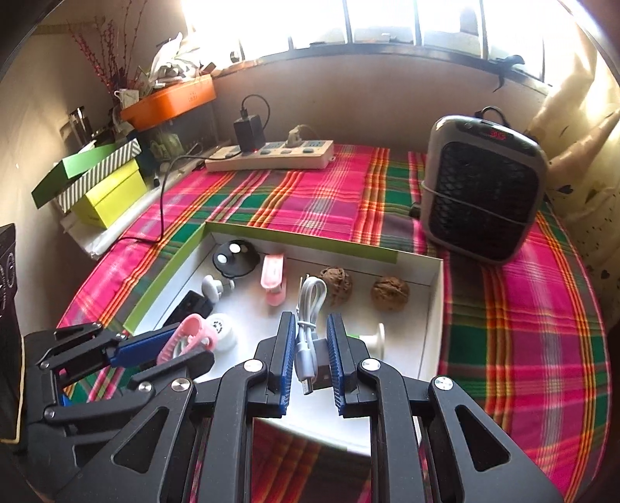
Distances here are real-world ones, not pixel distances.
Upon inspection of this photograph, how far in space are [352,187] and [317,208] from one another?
0.067 metres

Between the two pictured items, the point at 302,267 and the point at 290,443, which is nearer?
the point at 290,443

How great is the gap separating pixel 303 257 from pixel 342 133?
379 mm

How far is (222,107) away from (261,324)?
60.3 cm

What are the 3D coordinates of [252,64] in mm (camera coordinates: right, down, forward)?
(-133, -468, 419)

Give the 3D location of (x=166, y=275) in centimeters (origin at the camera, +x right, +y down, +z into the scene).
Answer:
(-13.7, 1.5, 20.2)

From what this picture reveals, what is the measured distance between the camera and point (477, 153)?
0.137 metres

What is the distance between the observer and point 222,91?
48.4 centimetres

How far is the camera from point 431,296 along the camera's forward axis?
175mm

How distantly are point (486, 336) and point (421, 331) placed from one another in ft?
0.203

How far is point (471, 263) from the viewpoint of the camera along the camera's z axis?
0.651ft

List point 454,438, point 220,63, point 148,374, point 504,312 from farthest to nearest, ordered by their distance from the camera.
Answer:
1. point 220,63
2. point 504,312
3. point 148,374
4. point 454,438

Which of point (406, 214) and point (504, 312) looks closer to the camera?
point (504, 312)

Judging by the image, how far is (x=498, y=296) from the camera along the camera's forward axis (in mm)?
168

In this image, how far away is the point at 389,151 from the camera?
391mm

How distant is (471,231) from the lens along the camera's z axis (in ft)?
0.582

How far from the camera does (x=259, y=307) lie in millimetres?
200
